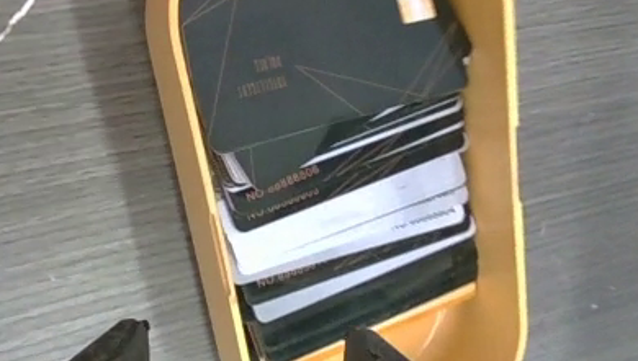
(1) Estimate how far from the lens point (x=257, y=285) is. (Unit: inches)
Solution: Approximately 8.8in.
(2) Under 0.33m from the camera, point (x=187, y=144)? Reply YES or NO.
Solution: YES.
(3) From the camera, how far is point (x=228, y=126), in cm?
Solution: Approximately 20.3cm.
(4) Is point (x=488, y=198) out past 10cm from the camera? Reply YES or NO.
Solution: YES.
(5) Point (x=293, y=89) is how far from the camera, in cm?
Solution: Approximately 21.0cm.
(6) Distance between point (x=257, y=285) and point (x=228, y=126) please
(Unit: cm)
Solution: Approximately 5.3cm.
